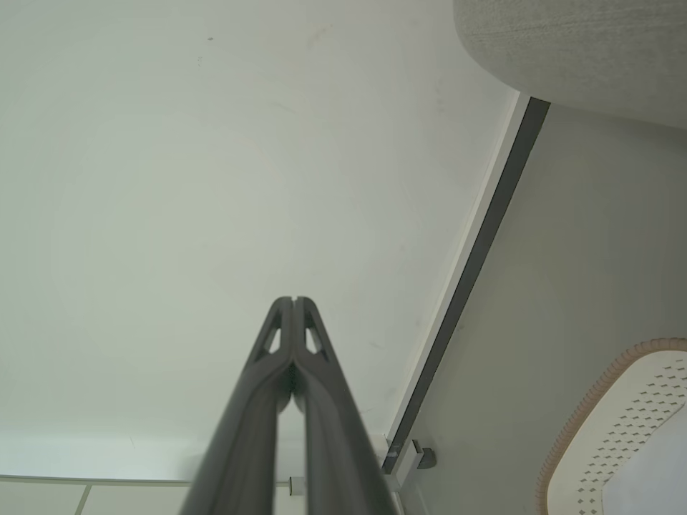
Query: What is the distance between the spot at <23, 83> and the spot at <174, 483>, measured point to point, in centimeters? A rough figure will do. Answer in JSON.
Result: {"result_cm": 97}
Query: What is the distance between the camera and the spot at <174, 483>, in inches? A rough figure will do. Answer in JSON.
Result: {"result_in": 33}
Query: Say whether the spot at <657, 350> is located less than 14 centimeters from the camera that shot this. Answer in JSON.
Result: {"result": false}
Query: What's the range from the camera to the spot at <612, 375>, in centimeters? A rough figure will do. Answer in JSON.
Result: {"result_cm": 37}
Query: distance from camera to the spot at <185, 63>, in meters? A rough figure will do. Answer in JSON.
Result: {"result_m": 0.55}
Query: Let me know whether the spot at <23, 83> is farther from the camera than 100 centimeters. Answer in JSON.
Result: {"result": false}
